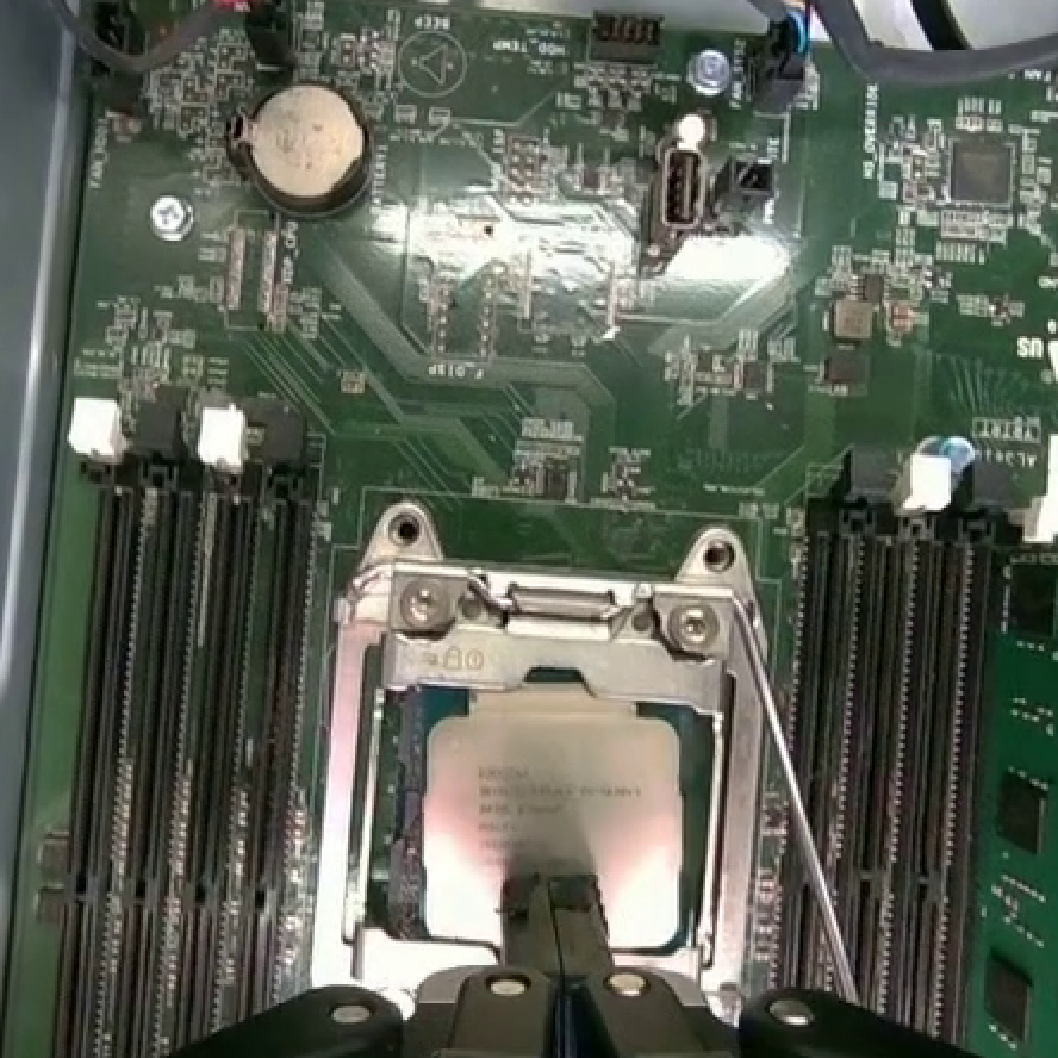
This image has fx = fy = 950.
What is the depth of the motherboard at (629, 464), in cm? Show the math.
True span ≈ 16.2 cm
Edge pixels: (629, 15), (629, 951)
Apparent span = 951 - 15 = 936 px
Distance = focal length * true span / apparent span = 950 * 16.2 / 936 = 16.4 cm
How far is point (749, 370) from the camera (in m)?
0.170
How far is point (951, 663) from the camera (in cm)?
16.5
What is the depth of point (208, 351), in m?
0.168
